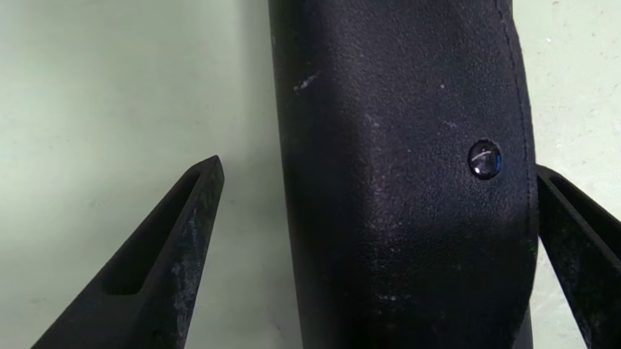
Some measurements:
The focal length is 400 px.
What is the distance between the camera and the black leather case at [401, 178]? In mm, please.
90 millimeters
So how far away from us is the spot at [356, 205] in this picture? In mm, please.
91 millimeters
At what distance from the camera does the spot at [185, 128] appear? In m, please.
0.134 meters
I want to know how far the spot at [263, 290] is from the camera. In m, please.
0.135 meters
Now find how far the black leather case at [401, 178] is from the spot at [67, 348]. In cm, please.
7.0 centimeters
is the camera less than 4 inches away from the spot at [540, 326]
No
